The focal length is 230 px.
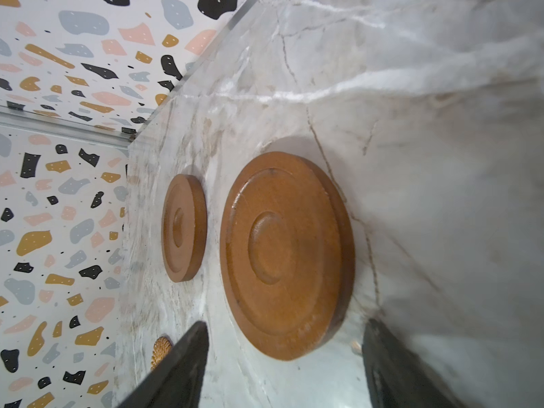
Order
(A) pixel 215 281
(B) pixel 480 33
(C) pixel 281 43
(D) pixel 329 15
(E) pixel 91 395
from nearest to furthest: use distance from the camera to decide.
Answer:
(B) pixel 480 33, (D) pixel 329 15, (C) pixel 281 43, (A) pixel 215 281, (E) pixel 91 395

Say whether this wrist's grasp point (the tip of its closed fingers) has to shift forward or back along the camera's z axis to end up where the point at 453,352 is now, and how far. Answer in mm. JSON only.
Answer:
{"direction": "back", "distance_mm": 24}

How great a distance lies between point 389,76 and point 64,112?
664 millimetres

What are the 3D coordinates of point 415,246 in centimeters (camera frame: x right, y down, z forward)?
(5.3, 1.5, 8.2)

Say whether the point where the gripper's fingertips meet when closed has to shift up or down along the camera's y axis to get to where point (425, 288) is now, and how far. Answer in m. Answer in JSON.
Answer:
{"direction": "up", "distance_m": 0.022}

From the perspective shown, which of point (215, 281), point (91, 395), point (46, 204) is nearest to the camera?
point (215, 281)

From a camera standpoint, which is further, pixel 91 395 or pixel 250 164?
pixel 91 395

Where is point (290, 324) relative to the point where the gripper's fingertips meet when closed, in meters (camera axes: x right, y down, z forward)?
(0.003, 0.007, 0.021)

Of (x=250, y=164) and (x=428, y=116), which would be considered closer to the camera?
(x=428, y=116)

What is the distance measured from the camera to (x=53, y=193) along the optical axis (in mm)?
564

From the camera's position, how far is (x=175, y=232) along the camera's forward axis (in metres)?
0.268

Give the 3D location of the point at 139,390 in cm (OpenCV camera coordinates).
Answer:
(-3.6, 4.7, 6.5)

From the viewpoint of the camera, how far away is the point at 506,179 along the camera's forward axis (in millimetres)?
64

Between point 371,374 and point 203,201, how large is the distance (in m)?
0.186

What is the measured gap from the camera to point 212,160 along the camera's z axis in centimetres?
22.2

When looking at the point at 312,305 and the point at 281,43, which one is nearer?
the point at 312,305

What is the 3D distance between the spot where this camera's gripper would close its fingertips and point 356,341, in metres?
0.032

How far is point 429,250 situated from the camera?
0.257 ft

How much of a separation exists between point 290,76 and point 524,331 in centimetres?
14.8

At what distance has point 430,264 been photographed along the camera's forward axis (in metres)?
0.078

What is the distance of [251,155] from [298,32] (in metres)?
0.078

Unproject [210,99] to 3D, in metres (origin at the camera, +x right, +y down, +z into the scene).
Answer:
(-0.062, -0.099, 0.235)

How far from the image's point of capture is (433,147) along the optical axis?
0.080 metres

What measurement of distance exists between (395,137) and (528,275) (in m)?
0.057

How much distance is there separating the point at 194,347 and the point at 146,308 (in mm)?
354

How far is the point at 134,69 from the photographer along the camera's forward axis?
358 millimetres

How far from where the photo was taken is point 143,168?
1.485 ft
